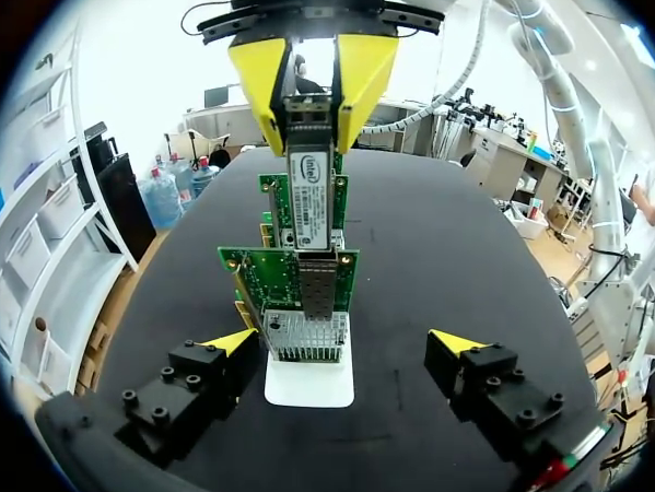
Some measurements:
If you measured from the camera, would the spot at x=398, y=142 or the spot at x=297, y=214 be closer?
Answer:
The spot at x=297, y=214
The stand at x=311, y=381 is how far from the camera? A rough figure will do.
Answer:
18 cm
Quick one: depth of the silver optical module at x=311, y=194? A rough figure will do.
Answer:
7 cm
